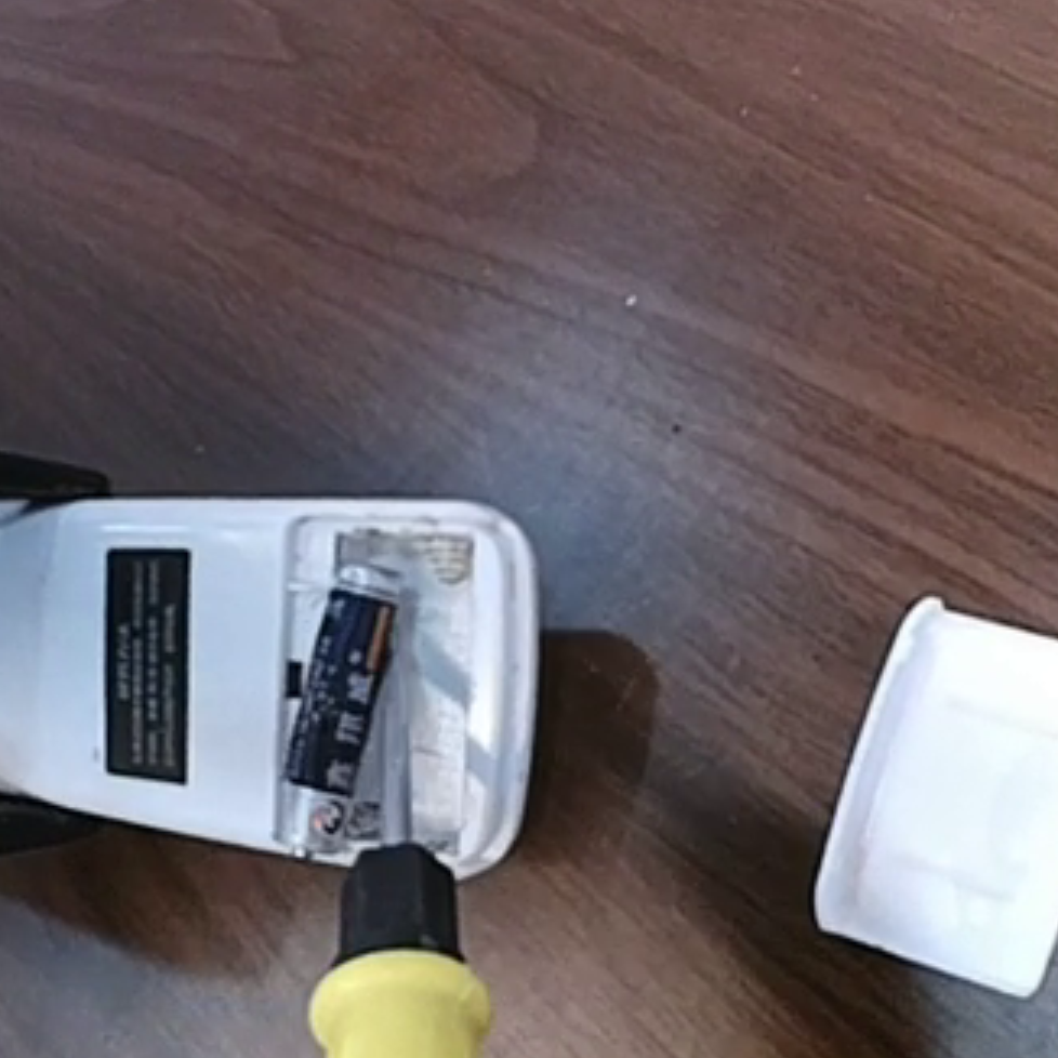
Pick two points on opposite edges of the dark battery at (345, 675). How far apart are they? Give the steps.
True size ≈ 3.3 cm
Edges: (312, 790), (376, 569)
Apparent size = √((376 - 312)² + (790 - 569)²) = 230 px
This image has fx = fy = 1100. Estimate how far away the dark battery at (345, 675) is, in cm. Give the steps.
Distance = focal length × true size / apparent size = 1100 × 3.3 / 230 = 15.8 cm
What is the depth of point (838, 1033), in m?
0.139
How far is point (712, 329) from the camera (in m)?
0.179
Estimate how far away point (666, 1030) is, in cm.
15.1
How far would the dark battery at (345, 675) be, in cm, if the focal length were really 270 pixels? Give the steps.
Distance = focal length × true size / apparent size = 270 × 3.3 / 230 = 3.9 cm
